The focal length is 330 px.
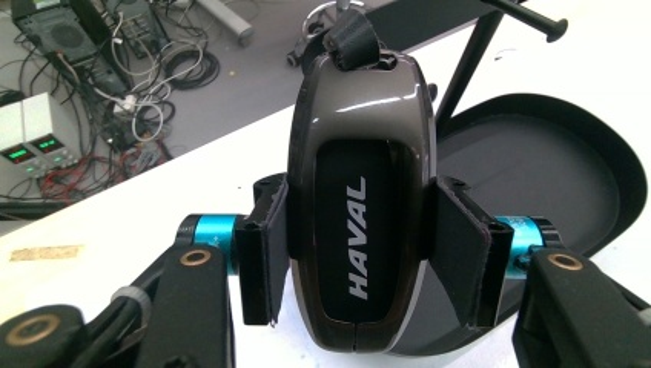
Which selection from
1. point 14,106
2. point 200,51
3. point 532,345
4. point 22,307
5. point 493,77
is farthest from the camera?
point 200,51

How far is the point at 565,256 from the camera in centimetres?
6.8

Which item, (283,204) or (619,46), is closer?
(283,204)

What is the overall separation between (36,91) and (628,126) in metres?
1.722

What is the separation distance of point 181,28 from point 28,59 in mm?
619

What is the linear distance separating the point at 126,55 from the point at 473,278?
1567mm

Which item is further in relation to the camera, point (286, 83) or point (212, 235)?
point (286, 83)

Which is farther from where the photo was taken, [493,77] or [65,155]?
[65,155]

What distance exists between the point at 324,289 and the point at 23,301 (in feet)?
1.074

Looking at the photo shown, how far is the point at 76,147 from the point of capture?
1.118 meters

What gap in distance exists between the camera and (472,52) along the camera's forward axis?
20.8 cm

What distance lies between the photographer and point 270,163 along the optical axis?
0.344 metres

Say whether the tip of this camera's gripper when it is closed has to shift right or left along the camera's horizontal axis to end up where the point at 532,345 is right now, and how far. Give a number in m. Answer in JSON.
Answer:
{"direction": "right", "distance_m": 0.032}

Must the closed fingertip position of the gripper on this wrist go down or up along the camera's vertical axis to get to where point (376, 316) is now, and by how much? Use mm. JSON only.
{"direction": "down", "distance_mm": 27}

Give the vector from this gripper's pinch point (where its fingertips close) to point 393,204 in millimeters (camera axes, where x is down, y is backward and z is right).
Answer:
(-3, 34, 7)

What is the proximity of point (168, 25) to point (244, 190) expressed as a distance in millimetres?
1513

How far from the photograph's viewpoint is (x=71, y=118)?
1.177m

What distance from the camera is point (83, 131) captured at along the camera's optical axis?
119.3 centimetres

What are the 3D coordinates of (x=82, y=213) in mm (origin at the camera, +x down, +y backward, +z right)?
(29, -326, -240)

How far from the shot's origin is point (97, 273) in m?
0.275

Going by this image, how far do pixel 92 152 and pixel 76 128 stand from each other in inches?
5.01

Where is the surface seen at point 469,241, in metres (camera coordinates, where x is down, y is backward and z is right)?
(0.012, -0.071, 0.030)

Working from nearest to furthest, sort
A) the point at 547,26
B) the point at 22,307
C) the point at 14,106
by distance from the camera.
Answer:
the point at 547,26 → the point at 22,307 → the point at 14,106

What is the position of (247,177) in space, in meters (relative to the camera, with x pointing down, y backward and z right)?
(-0.007, -0.336, -0.078)

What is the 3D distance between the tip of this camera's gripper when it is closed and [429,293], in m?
0.177

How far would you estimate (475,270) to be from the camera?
7.0 cm

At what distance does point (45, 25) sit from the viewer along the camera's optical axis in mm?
1009
